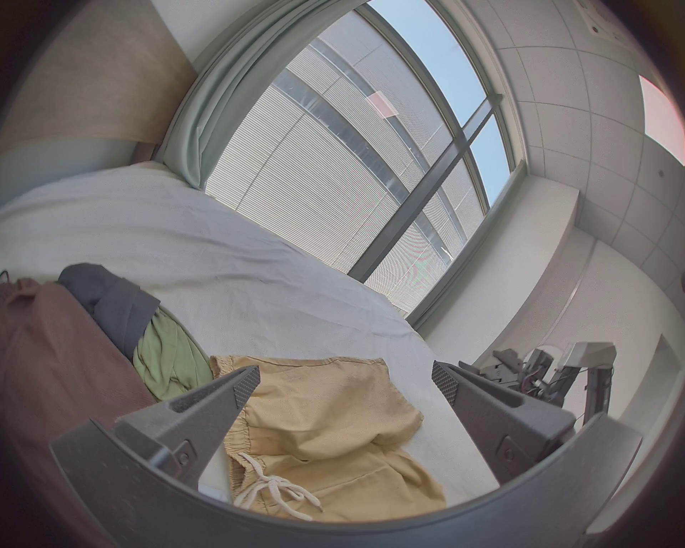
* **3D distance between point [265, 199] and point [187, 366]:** 105.5 cm.
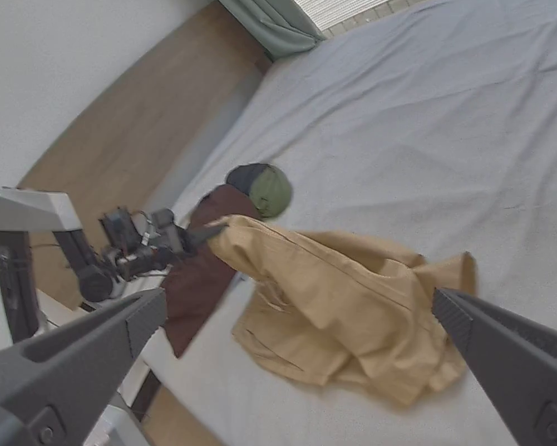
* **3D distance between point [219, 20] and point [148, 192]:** 92.1 cm.
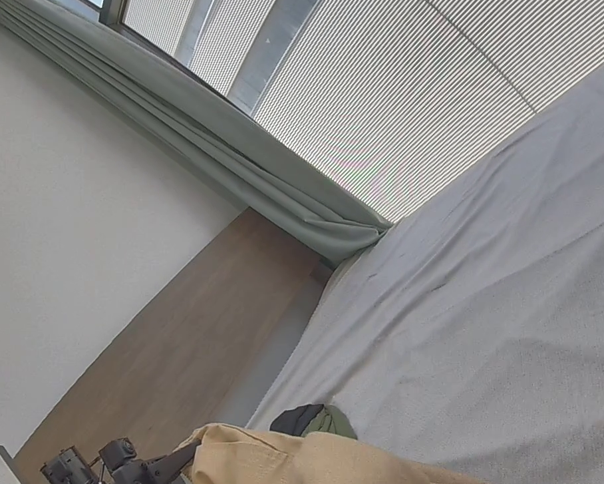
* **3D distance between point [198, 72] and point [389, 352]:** 139.7 cm.
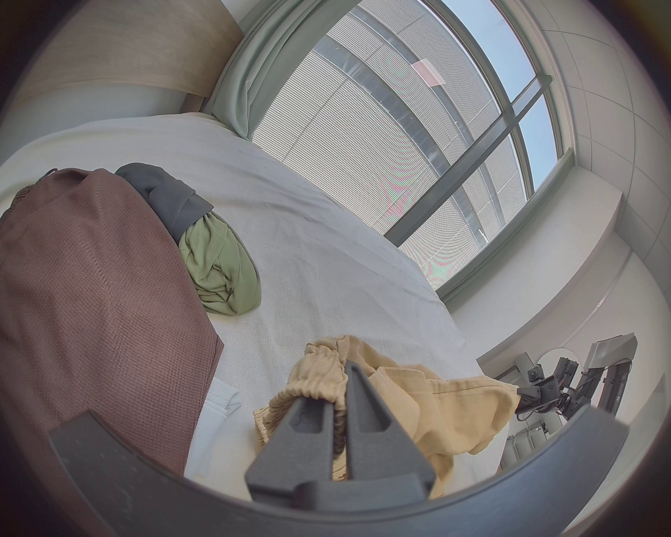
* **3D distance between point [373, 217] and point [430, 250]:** 67.6 cm.
